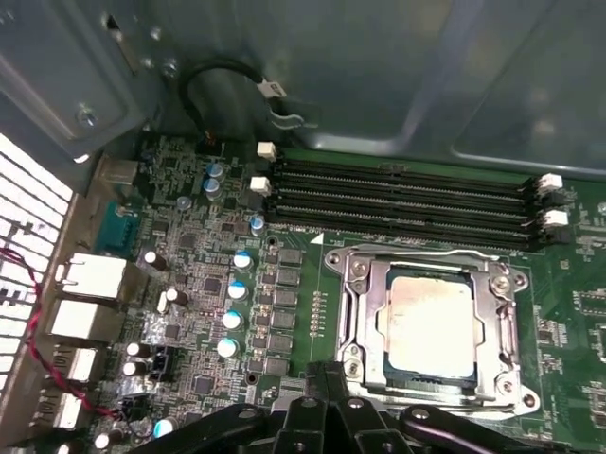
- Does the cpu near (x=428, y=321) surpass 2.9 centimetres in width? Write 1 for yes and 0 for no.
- 1
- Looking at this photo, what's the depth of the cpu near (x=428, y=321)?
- 17.5 centimetres.
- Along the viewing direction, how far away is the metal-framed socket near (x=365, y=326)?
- 17.6 centimetres.
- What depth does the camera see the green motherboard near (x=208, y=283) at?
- 18.7 centimetres.
